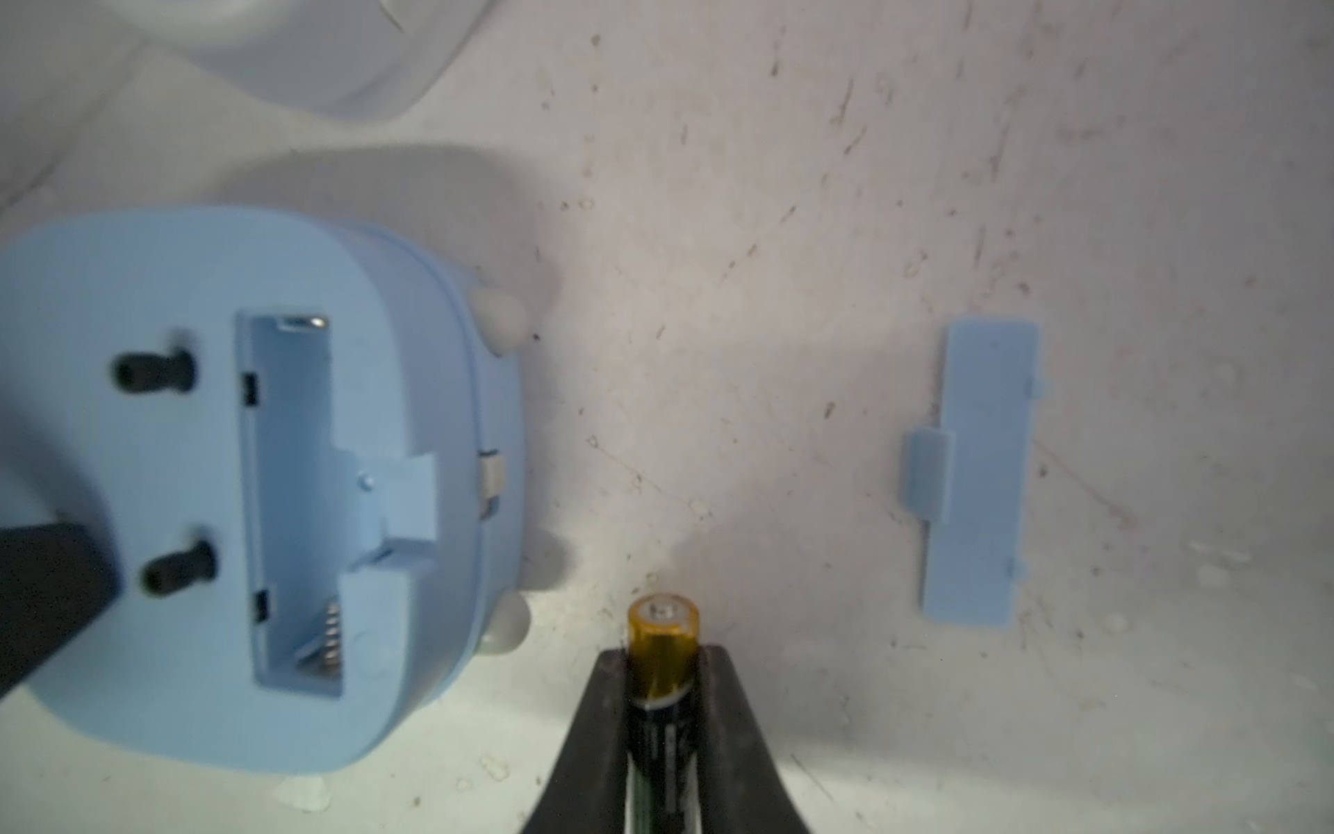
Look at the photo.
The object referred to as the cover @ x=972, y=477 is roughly 0.058 meters long.
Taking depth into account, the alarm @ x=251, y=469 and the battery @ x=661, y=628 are 0.073 meters apart.
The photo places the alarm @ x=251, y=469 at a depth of 0.076 meters.
